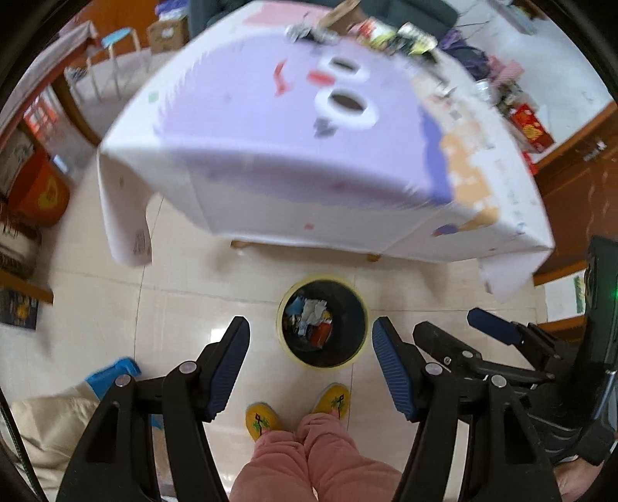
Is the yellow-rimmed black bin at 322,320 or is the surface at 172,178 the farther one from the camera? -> That would be the yellow-rimmed black bin at 322,320.
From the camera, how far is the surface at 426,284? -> It's 93.4 centimetres away.
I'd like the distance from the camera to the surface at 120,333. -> I'd say 63.1 centimetres.
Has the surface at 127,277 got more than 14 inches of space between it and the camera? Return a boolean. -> true
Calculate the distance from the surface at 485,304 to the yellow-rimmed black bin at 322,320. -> Estimated: 91.4 centimetres.
